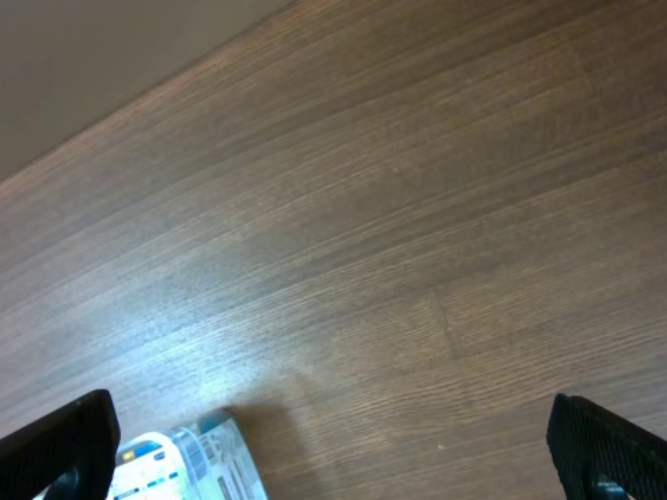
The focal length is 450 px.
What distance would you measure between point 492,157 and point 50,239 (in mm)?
442

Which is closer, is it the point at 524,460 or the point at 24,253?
the point at 524,460

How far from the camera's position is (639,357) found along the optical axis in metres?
0.31

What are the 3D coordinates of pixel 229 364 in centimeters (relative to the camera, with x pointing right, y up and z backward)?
(-9.2, -10.2, -40.5)

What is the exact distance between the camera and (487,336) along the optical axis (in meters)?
0.34

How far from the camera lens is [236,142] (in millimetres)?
416

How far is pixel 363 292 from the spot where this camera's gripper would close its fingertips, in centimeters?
28.0

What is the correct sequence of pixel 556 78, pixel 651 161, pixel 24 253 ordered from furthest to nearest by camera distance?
pixel 24 253 → pixel 556 78 → pixel 651 161

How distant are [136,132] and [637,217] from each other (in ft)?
1.46

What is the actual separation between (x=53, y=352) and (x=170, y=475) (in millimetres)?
226

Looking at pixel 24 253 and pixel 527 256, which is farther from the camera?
pixel 24 253

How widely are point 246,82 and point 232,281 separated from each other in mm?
183

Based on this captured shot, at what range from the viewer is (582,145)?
0.33m

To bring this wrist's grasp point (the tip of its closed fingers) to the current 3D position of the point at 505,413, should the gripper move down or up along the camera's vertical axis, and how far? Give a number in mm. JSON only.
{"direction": "down", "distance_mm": 89}

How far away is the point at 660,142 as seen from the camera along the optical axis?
12.45 inches

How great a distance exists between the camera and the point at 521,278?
1.110 feet

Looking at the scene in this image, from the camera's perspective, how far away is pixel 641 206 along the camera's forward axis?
31.8 centimetres

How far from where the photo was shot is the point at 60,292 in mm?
466

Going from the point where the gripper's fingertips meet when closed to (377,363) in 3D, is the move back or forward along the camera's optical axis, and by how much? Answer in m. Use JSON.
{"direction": "forward", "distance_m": 0.272}

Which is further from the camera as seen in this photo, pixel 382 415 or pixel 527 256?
pixel 382 415

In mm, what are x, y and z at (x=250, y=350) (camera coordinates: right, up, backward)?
(-73, -89, -400)

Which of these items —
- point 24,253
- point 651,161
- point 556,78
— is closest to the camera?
point 651,161

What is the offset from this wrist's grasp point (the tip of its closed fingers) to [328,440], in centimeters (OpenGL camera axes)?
(-0.6, -12.4, -28.0)

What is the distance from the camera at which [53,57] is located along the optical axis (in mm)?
359

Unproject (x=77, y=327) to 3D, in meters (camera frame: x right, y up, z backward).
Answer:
(-0.258, -0.078, -0.458)

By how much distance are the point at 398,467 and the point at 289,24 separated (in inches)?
15.44

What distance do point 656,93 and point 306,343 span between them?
12.97 inches
